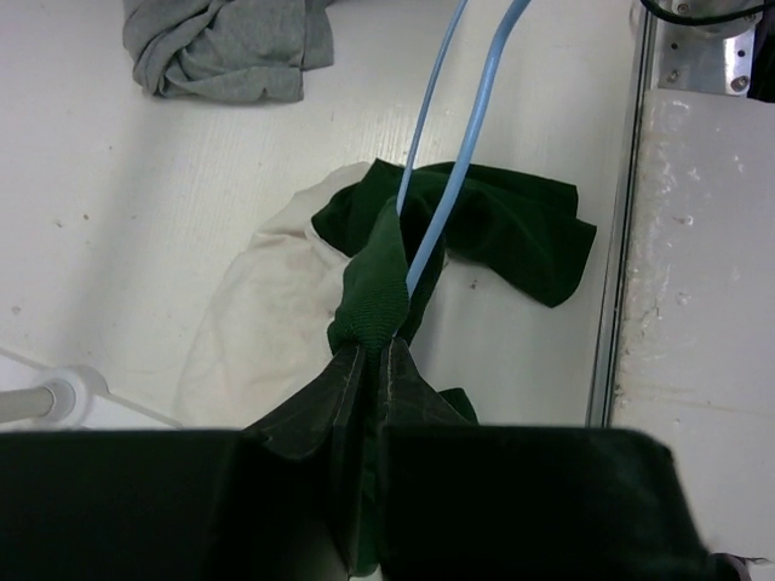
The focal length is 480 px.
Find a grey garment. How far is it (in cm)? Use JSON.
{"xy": [233, 51], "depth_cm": 42.6}
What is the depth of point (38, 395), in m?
0.375
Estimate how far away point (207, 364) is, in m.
0.430
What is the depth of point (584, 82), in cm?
44.2
